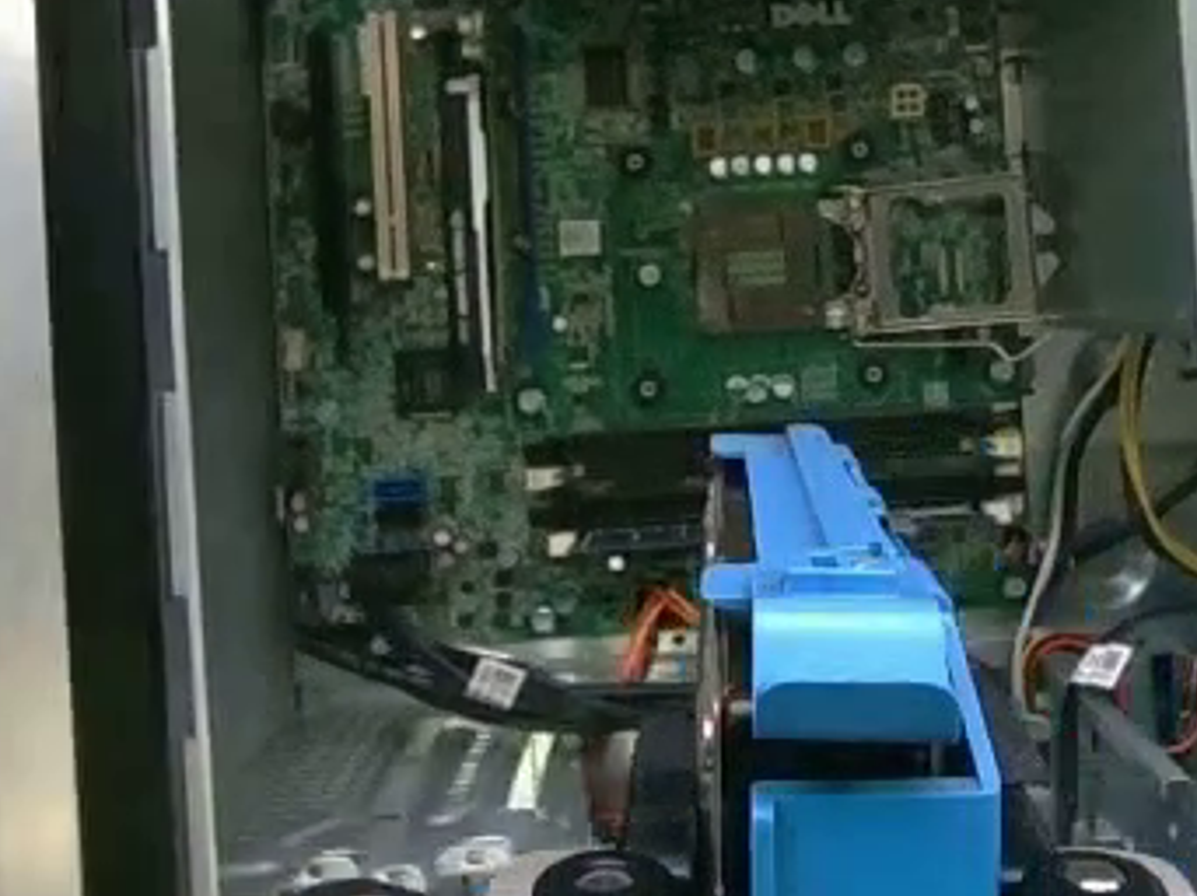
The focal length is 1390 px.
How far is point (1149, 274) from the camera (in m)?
0.360
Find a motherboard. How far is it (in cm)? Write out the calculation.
Location: (614, 201)
Edges: (276, 268), (1035, 239)
Size in the image = √((1035 - 276)² + (268 - 239)²) = 760 px
Physical size ≈ 24.6 cm
Distance = focal length · physical size / size in the image = 1390 · 24.6 / 760 = 45.0 cm
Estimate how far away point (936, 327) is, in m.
0.453
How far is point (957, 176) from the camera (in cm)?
46.5
